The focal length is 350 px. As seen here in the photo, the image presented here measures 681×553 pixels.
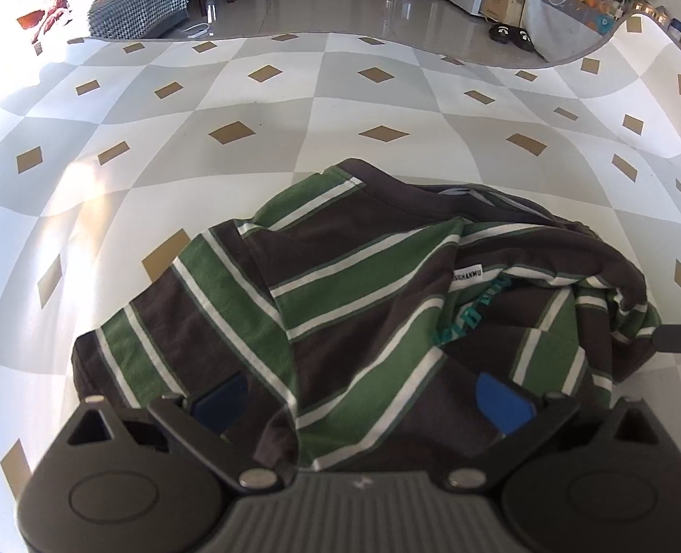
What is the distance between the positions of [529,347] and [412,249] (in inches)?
4.05

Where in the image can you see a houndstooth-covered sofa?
(136, 7)

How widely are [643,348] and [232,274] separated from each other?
289mm

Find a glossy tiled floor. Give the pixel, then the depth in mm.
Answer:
(354,7), 1824 mm

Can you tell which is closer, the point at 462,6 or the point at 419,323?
the point at 419,323

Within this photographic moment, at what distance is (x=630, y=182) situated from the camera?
1.123ft

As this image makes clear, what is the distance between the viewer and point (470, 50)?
1.441 metres

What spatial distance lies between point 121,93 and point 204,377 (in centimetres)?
54.4

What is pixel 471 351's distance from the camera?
191mm

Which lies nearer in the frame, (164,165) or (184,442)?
(184,442)

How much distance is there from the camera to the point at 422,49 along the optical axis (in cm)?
63.1

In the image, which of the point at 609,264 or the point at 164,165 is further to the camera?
the point at 164,165

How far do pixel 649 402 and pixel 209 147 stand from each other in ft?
1.568

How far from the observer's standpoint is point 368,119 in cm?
40.0

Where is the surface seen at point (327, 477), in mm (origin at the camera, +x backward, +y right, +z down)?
(-59, -3, 38)

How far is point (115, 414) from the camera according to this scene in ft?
0.256

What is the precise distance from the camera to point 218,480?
0.061 meters

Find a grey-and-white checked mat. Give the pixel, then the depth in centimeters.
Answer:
[307,106], 41.1 centimeters

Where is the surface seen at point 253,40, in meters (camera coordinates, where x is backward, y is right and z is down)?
(-0.589, -0.183, -0.479)

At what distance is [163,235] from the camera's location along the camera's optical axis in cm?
26.4
